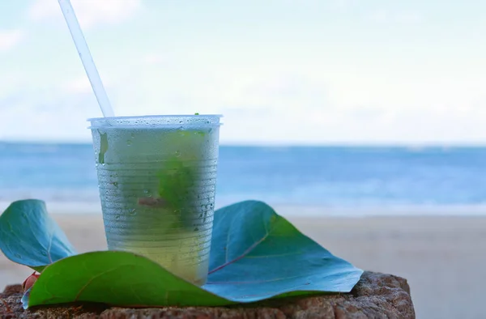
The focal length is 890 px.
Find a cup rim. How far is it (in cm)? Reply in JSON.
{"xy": [152, 116], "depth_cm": 49.3}
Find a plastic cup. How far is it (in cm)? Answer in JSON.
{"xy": [159, 188], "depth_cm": 49.8}
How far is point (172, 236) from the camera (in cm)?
50.0
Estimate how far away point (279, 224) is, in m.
0.573
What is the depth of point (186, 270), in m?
0.505
